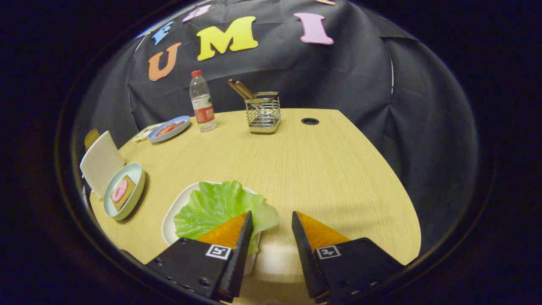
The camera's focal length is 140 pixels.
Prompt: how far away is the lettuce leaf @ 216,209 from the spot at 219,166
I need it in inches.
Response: 5.1

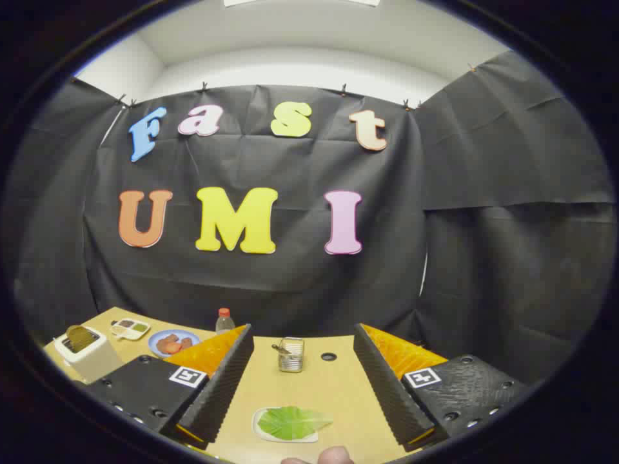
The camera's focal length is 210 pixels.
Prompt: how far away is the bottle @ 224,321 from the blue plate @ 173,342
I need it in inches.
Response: 11.4

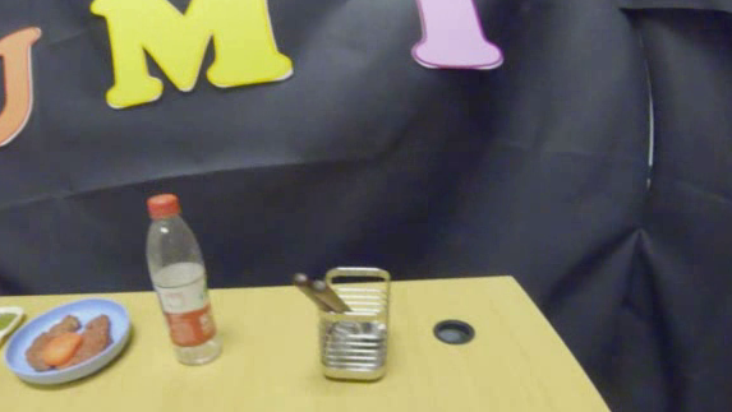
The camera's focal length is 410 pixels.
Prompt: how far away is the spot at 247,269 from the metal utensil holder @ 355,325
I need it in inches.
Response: 16.0

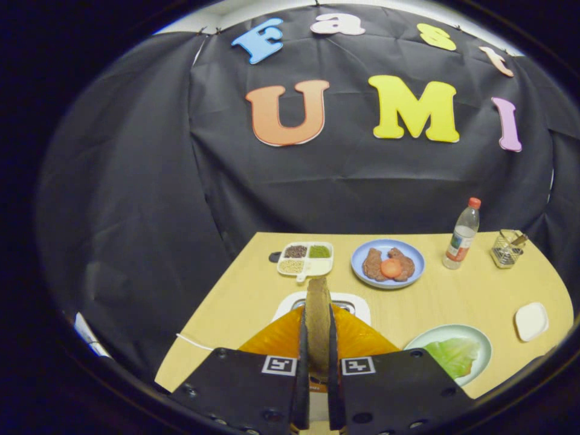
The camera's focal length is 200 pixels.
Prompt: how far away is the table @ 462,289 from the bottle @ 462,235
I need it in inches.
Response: 6.7

